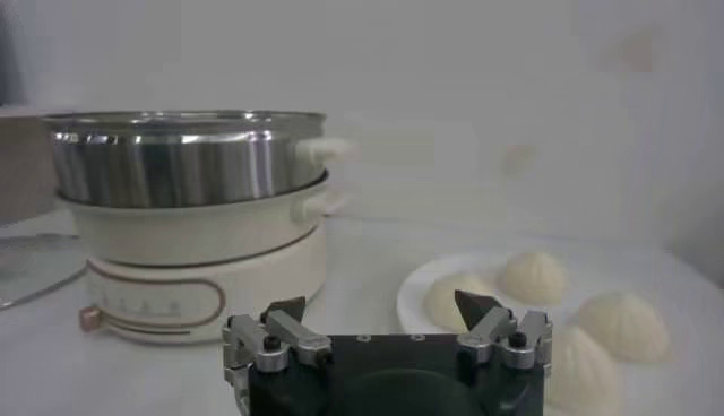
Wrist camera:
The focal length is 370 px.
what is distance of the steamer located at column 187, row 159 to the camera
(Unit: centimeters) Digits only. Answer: 29.8
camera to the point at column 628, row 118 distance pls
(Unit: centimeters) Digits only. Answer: 60.5
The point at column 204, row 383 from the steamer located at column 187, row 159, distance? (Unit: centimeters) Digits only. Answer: 19.8
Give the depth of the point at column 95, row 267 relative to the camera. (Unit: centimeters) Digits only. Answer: 34.7
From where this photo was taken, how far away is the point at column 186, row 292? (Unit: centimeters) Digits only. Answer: 33.6
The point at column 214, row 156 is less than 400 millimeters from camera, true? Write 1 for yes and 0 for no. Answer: 1
